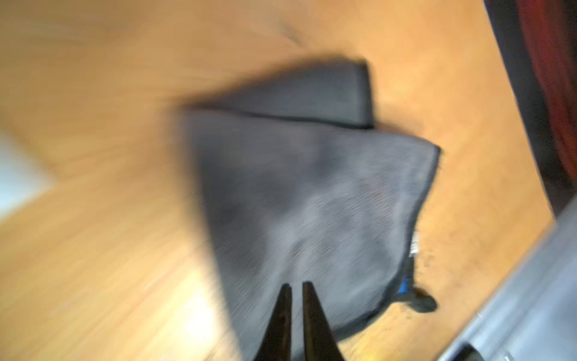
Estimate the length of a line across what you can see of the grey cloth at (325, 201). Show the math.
True size ≈ 19.8 cm
Edges: (292, 68), (359, 331)
Size in the image = √((359 - 292)² + (331 - 68)²) = 271 px
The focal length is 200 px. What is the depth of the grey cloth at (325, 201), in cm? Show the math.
Distance = focal length × true size / size in the image = 200 × 19.8 / 271 = 14.6 cm
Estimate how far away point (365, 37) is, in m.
0.14
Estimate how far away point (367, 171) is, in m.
0.14
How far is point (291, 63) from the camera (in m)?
0.13
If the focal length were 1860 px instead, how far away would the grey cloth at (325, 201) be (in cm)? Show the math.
Distance = focal length × true size / size in the image = 1860 × 19.8 / 271 = 135.9 cm
